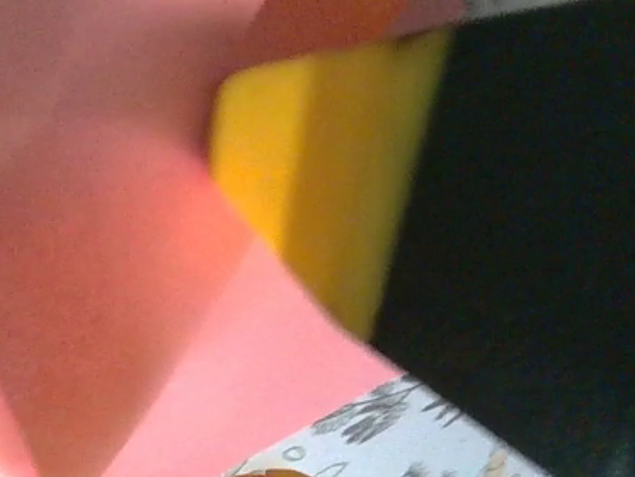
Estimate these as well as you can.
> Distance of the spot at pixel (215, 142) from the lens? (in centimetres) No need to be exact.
10 centimetres.
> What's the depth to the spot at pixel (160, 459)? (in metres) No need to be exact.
0.11 metres.
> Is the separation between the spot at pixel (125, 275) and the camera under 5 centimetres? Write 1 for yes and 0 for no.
0
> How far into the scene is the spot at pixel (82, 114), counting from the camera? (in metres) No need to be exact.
0.09 metres.
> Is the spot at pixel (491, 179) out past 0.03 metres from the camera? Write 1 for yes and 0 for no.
1
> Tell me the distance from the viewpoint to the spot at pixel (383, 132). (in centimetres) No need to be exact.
7 centimetres.
